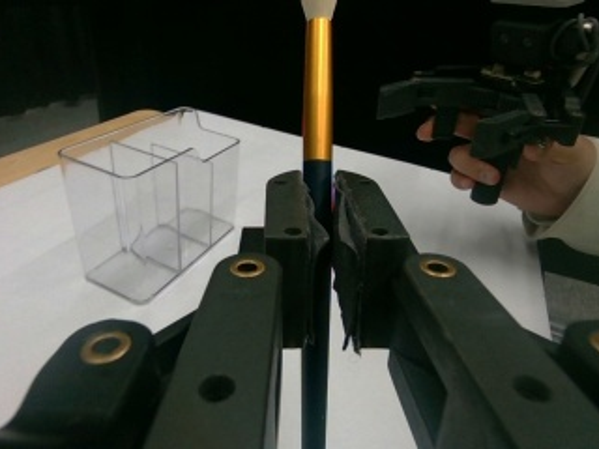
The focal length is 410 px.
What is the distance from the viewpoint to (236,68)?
1.066 m

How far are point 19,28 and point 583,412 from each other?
267.7cm

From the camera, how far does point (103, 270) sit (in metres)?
0.288

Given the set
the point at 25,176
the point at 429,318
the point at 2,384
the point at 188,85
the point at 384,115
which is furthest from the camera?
the point at 188,85

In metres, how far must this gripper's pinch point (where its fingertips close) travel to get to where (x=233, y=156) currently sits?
0.235

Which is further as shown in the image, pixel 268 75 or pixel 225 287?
pixel 268 75

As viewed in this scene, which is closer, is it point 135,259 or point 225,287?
point 225,287

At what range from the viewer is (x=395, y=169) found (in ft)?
1.744

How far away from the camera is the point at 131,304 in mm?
287

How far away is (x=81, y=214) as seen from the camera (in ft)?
0.872

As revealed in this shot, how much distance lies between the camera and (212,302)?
67 millimetres

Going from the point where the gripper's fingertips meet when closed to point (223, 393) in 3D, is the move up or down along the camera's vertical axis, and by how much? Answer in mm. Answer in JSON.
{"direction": "down", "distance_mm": 27}

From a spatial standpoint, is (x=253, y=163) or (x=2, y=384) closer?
(x=2, y=384)

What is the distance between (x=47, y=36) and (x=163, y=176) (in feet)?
8.220

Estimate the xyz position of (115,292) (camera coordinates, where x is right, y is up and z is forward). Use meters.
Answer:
(-0.135, -0.050, 0.294)

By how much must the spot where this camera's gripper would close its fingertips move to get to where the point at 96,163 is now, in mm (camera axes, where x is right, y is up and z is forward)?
(-141, 37, 167)

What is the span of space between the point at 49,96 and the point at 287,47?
1.969m

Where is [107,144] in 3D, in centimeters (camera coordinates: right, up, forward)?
(-13.5, 5.6, 28.1)

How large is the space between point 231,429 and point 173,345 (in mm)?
27

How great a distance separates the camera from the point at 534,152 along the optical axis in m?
0.307

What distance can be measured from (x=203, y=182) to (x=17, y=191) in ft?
0.726

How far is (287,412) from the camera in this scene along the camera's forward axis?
0.231m

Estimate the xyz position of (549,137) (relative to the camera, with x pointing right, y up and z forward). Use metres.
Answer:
(0.176, 0.061, 0.289)

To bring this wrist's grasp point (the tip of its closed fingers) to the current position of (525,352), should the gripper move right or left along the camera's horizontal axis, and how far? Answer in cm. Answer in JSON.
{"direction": "right", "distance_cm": 2.8}

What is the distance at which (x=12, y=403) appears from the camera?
0.216 meters

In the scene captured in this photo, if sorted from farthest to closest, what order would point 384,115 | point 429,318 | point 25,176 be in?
point 25,176
point 384,115
point 429,318
